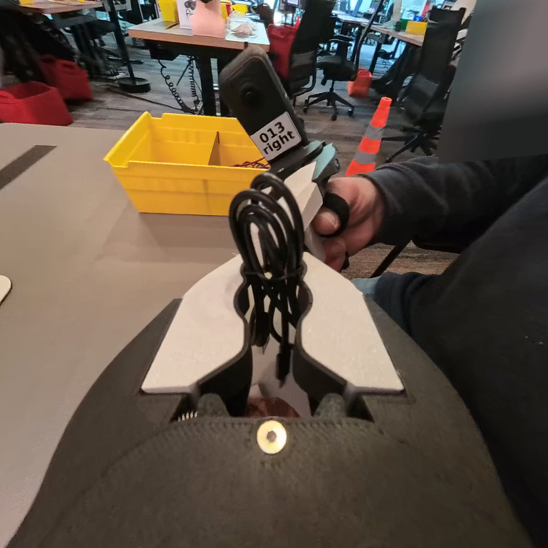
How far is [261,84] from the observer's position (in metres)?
0.18

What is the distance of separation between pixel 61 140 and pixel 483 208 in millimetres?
871

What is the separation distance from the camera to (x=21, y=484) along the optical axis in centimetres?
19.8

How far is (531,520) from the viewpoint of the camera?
0.556 feet

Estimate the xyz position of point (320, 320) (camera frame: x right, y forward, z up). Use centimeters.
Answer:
(1.7, 8.2, -1.6)

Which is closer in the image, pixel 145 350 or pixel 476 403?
pixel 145 350

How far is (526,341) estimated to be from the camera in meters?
0.18

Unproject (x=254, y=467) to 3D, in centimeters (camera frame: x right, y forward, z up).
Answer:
(-0.4, 4.5, -3.7)

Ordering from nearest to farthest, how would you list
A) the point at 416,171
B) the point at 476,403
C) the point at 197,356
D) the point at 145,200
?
1. the point at 197,356
2. the point at 476,403
3. the point at 416,171
4. the point at 145,200

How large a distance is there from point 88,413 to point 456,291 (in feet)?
1.04

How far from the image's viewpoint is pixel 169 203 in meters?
0.42

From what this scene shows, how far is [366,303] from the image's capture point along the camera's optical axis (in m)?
0.09

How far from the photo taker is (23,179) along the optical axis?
1.534 feet

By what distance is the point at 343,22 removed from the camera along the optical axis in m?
4.16

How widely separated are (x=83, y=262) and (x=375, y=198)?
41.0 centimetres

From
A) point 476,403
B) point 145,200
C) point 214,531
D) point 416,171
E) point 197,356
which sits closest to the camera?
point 214,531

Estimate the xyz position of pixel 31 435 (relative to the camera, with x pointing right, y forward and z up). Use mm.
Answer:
(-228, 219, -152)

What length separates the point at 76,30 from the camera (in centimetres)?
275.5

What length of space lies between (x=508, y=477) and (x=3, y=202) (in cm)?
76.2

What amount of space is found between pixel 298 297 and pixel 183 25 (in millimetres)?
2081

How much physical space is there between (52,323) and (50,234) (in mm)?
181

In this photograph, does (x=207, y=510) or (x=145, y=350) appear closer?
(x=207, y=510)

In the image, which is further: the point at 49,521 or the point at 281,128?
the point at 281,128
